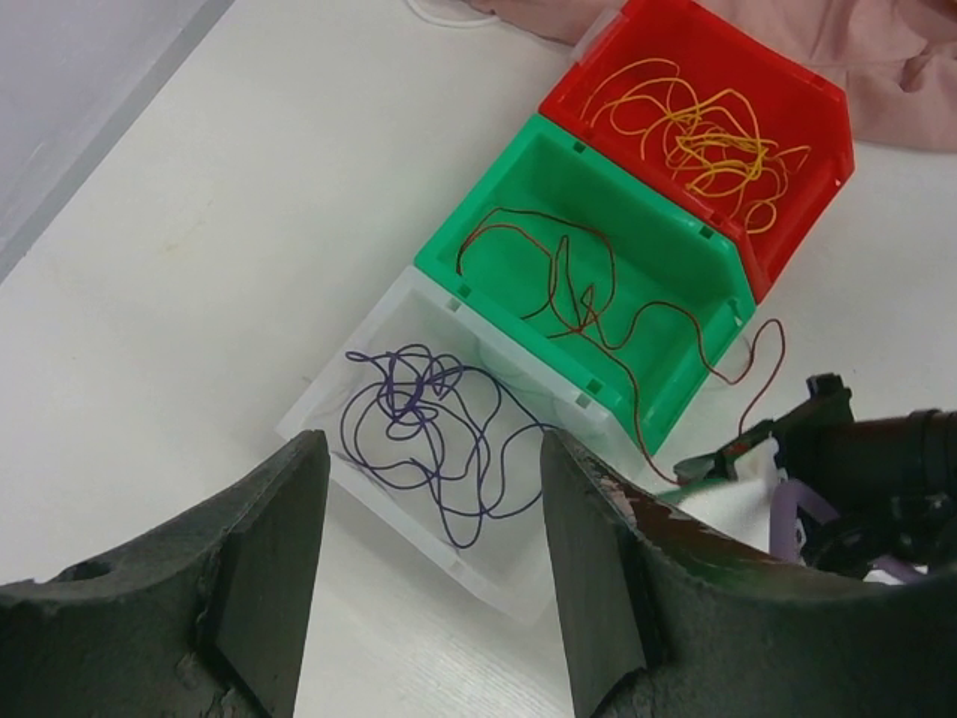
TCP to the green tray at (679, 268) along tool axis ... 221 millimetres
left or right from the jaws to the green tray ... right
